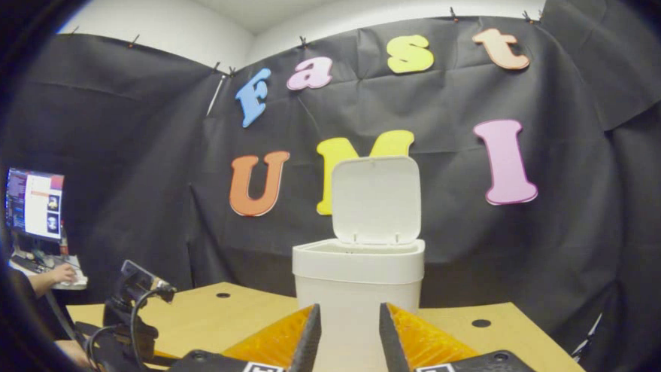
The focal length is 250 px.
Euclidean the bin near (359,275)–the spot at pixel (310,317) ... 19.4 centimetres.
farther object (the bin near (359,275) | the spot at pixel (240,229)) ... The spot at pixel (240,229).
the spot at pixel (399,112) z distance from camera ... 80.2 centimetres.
camera depth of the spot at pixel (528,205) ... 51.6 centimetres.
more distant: the spot at pixel (450,168) or the spot at pixel (310,317) ... The spot at pixel (450,168).
